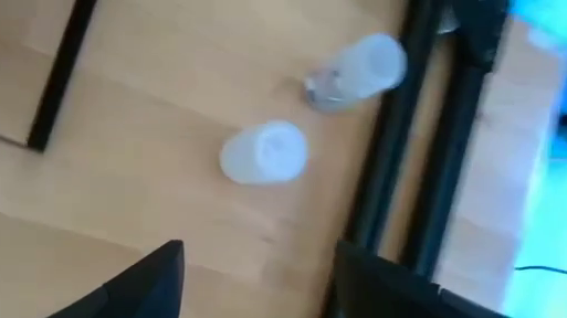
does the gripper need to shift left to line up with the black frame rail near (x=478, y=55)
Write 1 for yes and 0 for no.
0
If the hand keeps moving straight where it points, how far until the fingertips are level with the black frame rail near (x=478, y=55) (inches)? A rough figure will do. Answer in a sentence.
In the gripper's forward direction, the gap from the tips to the black frame rail near (x=478, y=55) measures 8in.
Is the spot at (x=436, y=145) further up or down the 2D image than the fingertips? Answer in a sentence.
In the 2D image, the spot at (x=436, y=145) appears further up.
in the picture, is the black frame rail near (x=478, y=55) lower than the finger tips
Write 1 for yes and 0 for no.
0.
